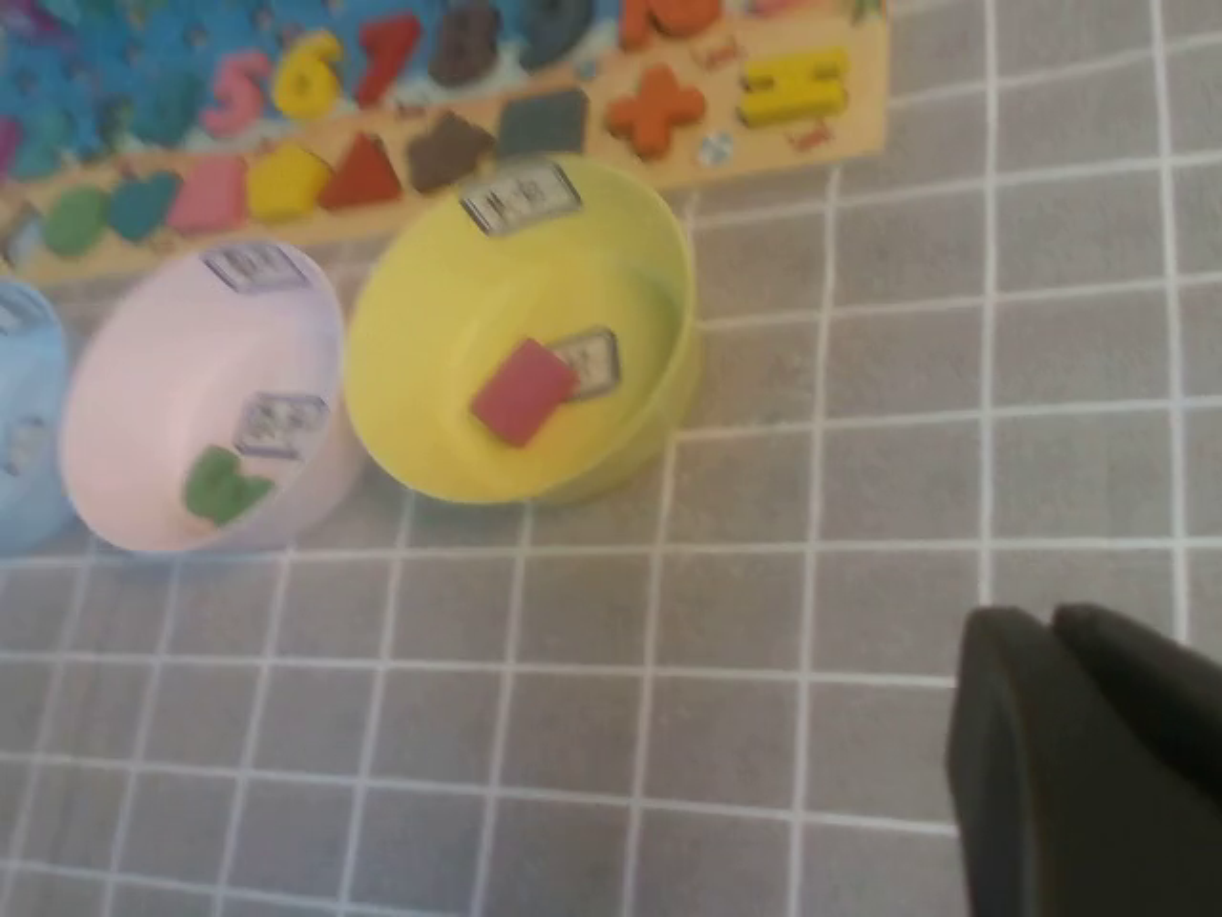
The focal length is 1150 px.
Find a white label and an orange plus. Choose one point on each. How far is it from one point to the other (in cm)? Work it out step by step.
White label: at (537, 191), depth ≈ 38.3 cm
Orange plus: at (642, 119), depth ≈ 40.4 cm
Offset across the image ≈ 4.7 cm
Depth offset = 40.4 - 38.3 = 2.1 cm
Straight-line distance = √(offset across the image² + depth offset²) = √(4.7² + 2.1²) = 5.1 cm
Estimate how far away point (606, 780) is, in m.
0.346
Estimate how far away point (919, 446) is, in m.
0.338
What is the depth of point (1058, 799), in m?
0.078
